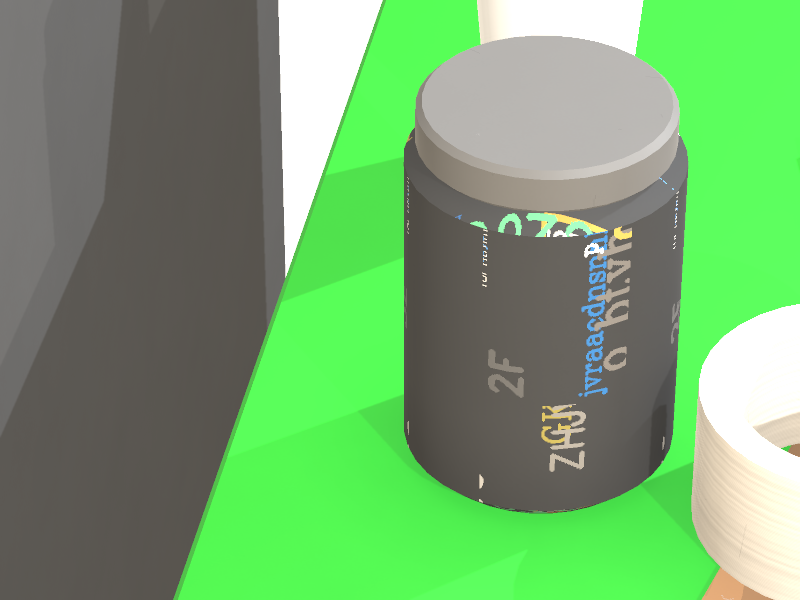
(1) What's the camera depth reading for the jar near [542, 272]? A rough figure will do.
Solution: 100 cm
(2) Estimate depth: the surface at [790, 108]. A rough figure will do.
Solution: 126 cm
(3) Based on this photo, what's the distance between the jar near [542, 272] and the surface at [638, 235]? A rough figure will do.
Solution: 3 cm
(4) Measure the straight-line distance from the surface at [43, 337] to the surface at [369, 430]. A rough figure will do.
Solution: 27 cm
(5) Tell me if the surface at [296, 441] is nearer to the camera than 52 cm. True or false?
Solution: False
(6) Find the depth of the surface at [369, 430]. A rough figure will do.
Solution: 110 cm
